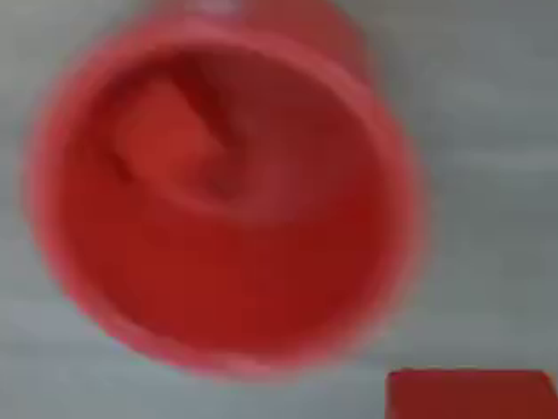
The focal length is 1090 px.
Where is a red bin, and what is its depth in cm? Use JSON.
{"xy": [224, 194], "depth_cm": 33.1}
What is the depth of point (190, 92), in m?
0.30
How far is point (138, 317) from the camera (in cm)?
28.0
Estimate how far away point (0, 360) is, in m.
0.38
